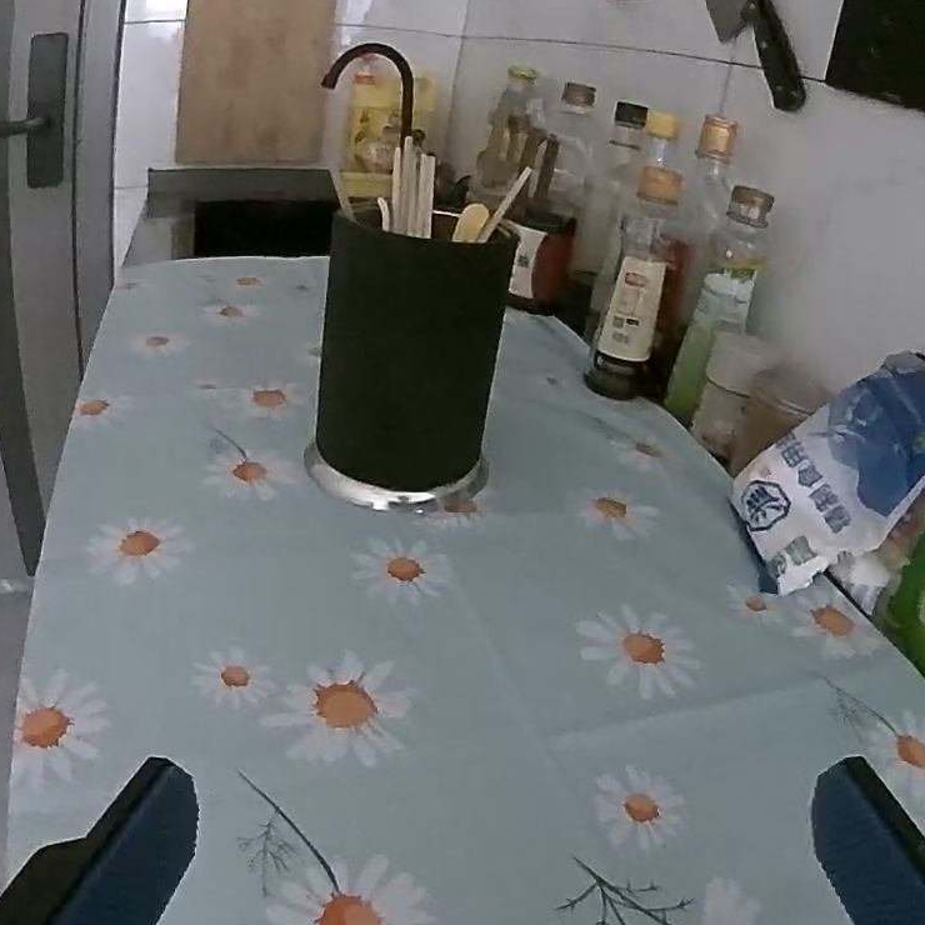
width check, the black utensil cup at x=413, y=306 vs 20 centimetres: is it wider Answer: no
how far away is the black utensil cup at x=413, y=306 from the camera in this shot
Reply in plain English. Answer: Along the camera's viewing axis, the black utensil cup at x=413, y=306 is 39.8 centimetres out.
